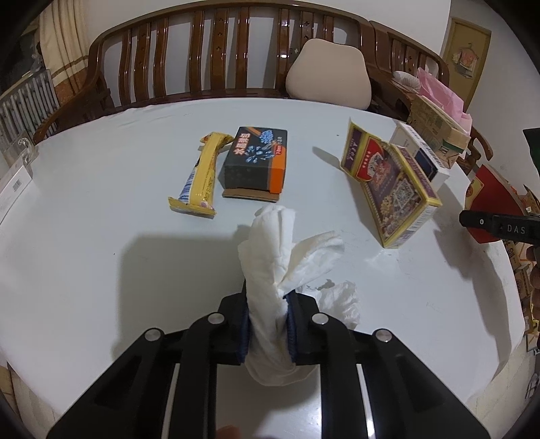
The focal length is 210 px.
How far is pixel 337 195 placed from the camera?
183 millimetres

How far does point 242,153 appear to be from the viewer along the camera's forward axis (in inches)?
6.63

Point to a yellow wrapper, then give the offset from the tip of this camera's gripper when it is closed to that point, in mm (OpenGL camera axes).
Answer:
(199, 176), offset (-53, 74, -20)

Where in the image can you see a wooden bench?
[219, 50]

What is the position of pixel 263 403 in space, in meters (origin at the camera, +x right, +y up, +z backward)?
(-0.003, -0.102, -0.088)

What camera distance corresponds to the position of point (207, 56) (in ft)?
2.606

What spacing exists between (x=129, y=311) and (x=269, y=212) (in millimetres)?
118

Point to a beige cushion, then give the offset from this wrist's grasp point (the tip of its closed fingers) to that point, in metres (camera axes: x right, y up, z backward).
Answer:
(327, 74), offset (0.274, 0.739, -0.609)

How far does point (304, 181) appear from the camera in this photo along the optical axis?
7.51 inches

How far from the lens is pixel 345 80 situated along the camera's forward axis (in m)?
0.736

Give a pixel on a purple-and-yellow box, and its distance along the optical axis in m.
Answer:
[395, 188], 0.138 m

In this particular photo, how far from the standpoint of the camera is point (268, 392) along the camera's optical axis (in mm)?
92

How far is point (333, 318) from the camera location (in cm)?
7.5

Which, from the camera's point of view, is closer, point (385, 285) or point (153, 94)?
point (385, 285)

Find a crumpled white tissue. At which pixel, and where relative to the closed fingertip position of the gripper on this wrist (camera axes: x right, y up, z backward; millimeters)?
(273, 256), offset (3, 22, 38)

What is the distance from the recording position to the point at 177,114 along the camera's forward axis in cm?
26.9

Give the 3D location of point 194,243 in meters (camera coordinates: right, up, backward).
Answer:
(-0.054, -0.012, -0.147)

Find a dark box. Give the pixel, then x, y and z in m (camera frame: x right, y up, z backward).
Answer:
[256, 162], at (-0.010, 0.052, -0.162)

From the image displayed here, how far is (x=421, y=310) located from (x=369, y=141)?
0.148 meters

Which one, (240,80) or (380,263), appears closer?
(380,263)

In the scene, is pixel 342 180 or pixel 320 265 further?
pixel 342 180

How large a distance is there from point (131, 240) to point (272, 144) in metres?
0.149

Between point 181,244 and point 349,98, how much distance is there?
98.0cm
